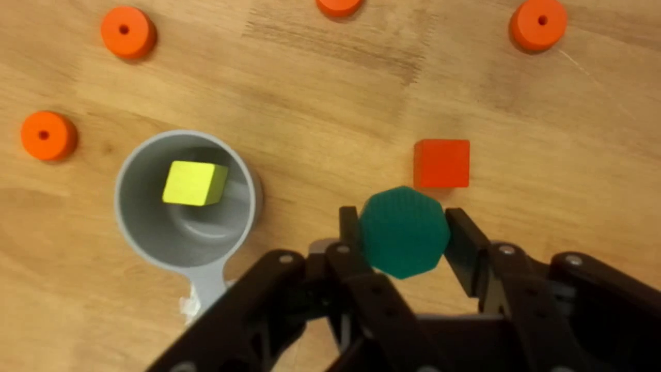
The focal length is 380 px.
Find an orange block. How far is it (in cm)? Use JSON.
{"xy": [441, 159], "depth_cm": 25.7}
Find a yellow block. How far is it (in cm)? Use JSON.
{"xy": [196, 179], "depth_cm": 24.9}
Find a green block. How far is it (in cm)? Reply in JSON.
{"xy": [405, 229], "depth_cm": 15.9}
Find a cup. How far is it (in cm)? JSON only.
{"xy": [187, 238], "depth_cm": 27.6}
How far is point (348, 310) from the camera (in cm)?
10.0
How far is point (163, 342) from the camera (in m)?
0.29
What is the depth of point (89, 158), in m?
0.29
